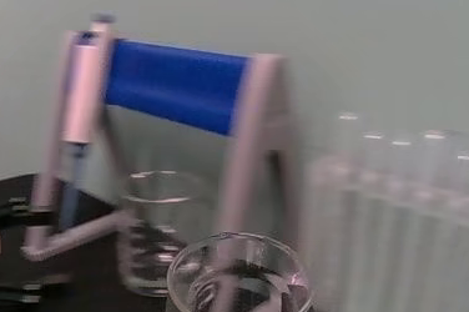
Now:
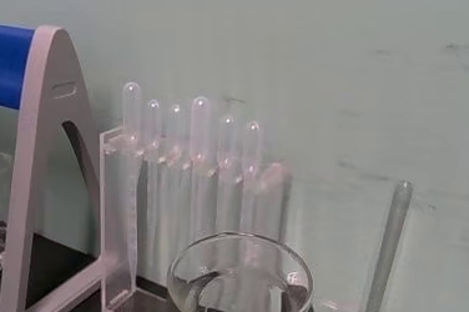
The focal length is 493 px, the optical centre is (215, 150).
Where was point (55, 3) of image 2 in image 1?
[255, 29]
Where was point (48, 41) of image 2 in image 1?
[262, 68]
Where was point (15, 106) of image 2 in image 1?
[223, 131]
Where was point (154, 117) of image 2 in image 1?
[372, 150]
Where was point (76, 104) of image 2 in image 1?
[285, 133]
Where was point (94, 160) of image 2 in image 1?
[297, 190]
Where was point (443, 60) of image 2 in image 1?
out of view
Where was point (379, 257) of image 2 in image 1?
out of view
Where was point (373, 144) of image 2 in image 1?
out of view
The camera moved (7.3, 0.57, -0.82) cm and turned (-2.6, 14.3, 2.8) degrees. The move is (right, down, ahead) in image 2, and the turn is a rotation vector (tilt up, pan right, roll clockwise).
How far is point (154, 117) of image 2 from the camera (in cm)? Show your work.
In image 1: (372, 150)
Lens distortion: small
Without the rotation = (372, 150) rotated by (2.6, -14.3, -2.8) degrees = (243, 124)
Disparity in x = 243 - 154 = 89 px
Pixels from centre = 243 - 215 = 28 px
Depth = (focal length * move right - pixels from centre * move ahead) / disparity = (493 * 7.3 - 28 * (-0.82)) / 89 = (3598.9 - (-22.96)) / 89 = 3621.86 / 89 = 40.7 cm
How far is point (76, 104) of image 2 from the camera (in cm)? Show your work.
In image 1: (285, 133)
Lens distortion: small
Without the rotation = (285, 133) rotated by (2.6, -14.3, -2.8) degrees = (160, 110)
Disparity in x = 160 - 76 = 84 px
Pixels from centre = 160 - 215 = -55 px
Depth = (focal length * move right - pixels from centre * move ahead) / disparity = (493 * 7.3 - (-55) * (-0.82)) / 84 = (3598.9 - 45.1) / 84 = 3553.8 / 84 = 42.3 cm
